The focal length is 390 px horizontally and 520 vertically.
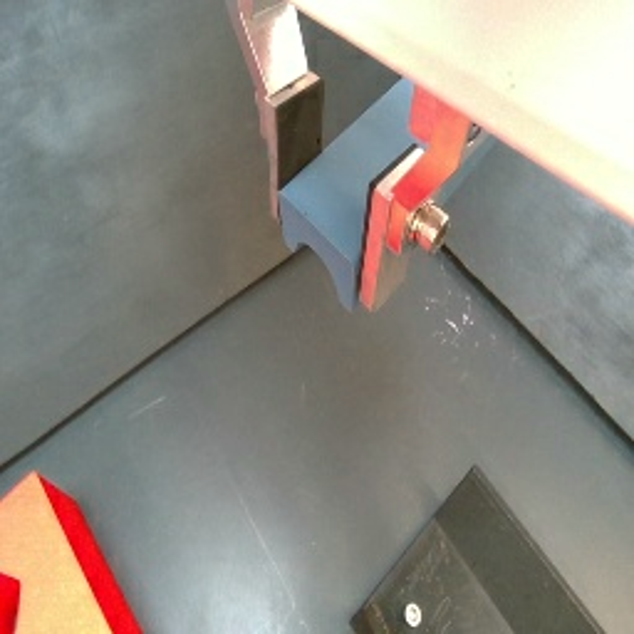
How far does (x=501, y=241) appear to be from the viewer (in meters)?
0.339

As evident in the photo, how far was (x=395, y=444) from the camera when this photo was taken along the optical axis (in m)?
0.294

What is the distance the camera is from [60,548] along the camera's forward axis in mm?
215

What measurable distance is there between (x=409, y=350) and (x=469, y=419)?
2.44 inches

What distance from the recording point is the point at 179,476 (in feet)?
0.927

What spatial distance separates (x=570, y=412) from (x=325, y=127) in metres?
0.277

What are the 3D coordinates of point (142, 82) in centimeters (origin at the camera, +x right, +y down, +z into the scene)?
(-12.7, -13.5, 29.2)

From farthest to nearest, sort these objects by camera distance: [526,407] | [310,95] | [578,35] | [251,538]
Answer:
[526,407], [251,538], [310,95], [578,35]

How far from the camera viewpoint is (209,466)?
286mm

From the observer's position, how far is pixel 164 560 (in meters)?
0.259

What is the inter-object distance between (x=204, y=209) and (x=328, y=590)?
0.774ft

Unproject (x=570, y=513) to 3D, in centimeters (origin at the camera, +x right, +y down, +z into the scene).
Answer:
(18.5, 10.4, 27.3)

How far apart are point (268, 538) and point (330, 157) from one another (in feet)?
0.652

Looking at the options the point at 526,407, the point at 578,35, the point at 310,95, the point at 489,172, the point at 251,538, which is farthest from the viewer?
the point at 489,172

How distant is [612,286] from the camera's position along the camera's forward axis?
29.5cm

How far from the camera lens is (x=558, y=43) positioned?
62 mm

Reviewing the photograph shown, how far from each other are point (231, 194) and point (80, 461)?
7.71 inches

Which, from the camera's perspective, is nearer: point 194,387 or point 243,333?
point 194,387

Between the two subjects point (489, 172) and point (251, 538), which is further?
point (489, 172)

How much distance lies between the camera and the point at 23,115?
0.263 meters

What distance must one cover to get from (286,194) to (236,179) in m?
0.199

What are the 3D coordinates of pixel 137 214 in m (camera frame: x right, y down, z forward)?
(-0.134, -0.061, 0.300)

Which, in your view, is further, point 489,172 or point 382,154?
point 489,172
